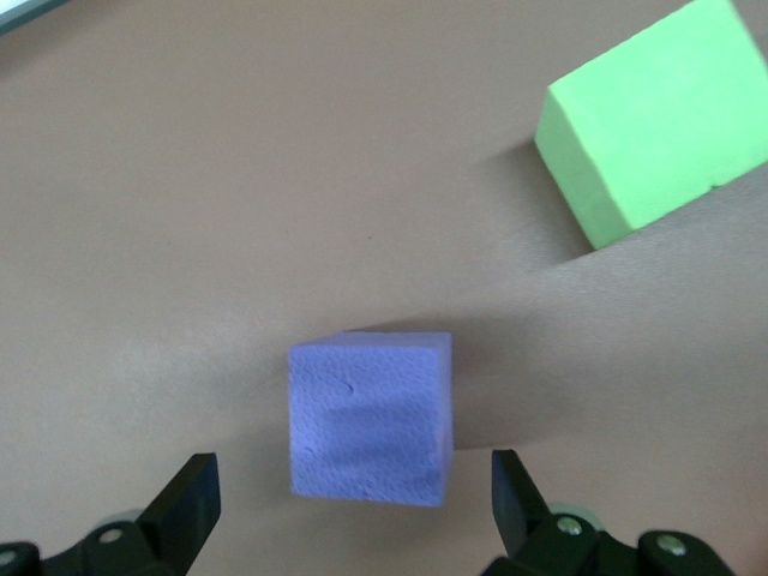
<question>How far must the fingertips go to be at the purple block at 370,417? I need it in cm. Return JSON.</question>
<answer>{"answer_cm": 1.6}</answer>
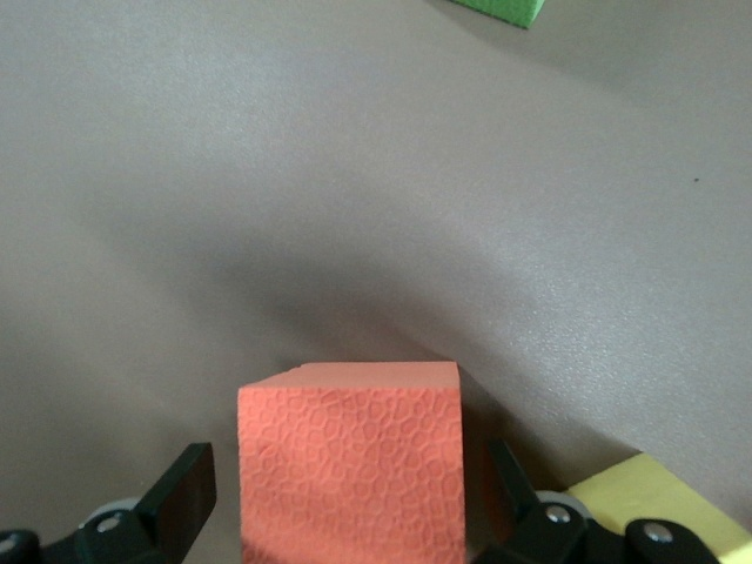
<question>How far must the fingertips go to be at the orange block at 349,465? I need it in cm. Return JSON.</question>
<answer>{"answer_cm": 5.1}</answer>
